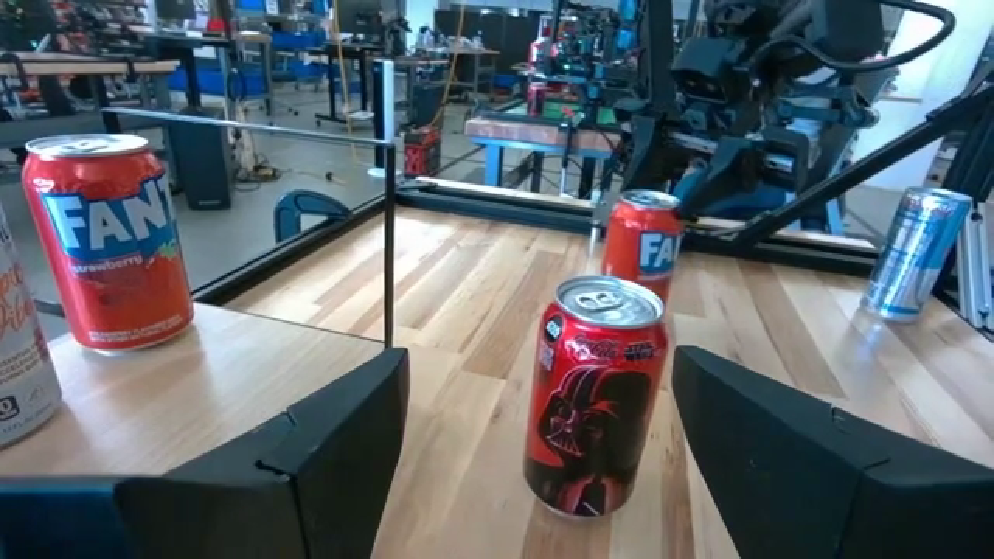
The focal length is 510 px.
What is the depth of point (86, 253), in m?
0.27
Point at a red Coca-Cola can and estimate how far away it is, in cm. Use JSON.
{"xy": [601, 336], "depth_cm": 22.8}
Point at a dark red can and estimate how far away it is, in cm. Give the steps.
Pixel: (643, 225)
Edges: (607, 235), (677, 251)
Size in the image = √((677 - 607)² + (251 - 235)²) = 72 px
Real size ≈ 6.0 cm
Distance from the camera = focal length × real size / size in the image = 510 × 6.0 / 72 = 42.5 cm
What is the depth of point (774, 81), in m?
0.45
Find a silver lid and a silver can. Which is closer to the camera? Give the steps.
Silver lid: at (609, 302), depth ≈ 24.8 cm
Silver can: at (934, 210), depth ≈ 48.2 cm
Comparison: 24.8 < 48.2
Answer: silver lid
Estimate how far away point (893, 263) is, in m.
0.52
